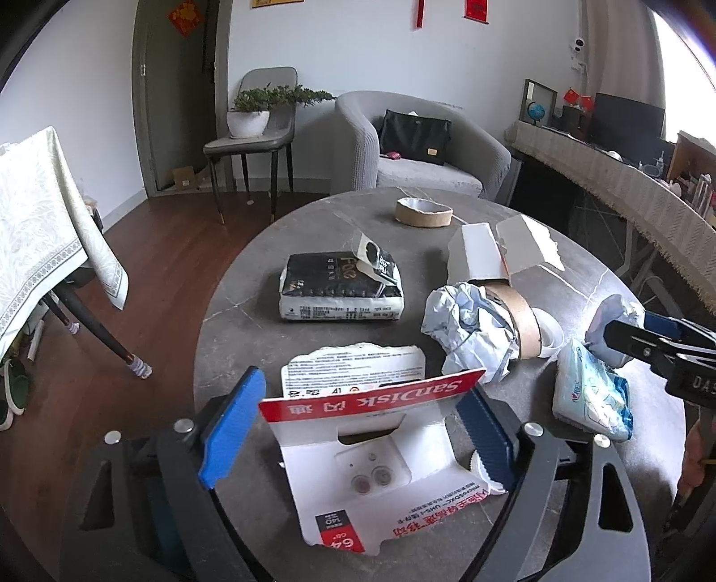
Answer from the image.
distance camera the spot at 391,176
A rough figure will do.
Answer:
Around 92 cm.
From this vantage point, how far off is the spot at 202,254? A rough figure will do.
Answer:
Around 110 cm.
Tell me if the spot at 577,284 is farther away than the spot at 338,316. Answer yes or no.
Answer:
Yes.
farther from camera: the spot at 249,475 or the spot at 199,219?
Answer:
The spot at 199,219.
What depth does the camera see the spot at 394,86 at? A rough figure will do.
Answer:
Around 118 cm.
